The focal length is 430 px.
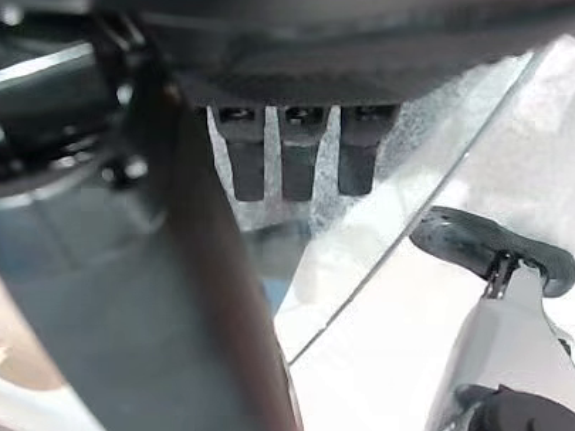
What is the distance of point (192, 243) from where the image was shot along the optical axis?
55 mm

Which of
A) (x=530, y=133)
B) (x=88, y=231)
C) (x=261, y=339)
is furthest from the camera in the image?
(x=530, y=133)

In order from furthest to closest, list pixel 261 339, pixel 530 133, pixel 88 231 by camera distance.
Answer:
pixel 530 133 > pixel 261 339 > pixel 88 231

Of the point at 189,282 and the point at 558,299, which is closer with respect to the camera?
the point at 189,282

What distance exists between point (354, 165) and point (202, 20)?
0.381 ft

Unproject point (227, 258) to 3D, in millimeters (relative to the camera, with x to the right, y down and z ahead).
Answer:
(-9, 6, 62)

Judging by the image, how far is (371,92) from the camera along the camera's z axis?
0.077 m

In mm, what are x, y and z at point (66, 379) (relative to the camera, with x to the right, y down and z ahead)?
(-31, 23, 57)

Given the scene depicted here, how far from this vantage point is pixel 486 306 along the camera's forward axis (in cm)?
48.8

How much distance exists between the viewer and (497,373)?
1.069 feet

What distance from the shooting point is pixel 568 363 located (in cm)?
37.2

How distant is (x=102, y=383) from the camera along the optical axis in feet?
0.191

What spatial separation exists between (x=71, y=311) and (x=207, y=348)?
0.76 inches

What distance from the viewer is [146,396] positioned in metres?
0.061

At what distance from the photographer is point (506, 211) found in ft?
1.969

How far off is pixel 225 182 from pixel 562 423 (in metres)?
0.256

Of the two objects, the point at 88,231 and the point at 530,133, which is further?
the point at 530,133

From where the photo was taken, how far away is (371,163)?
16.2 cm

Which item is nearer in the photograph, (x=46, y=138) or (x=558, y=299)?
(x=46, y=138)

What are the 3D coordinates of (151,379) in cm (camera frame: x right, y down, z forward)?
(-1.9, 2.3, 5.9)

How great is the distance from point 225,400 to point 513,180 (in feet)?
1.992

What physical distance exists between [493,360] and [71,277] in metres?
0.363

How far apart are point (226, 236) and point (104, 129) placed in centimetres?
2.2
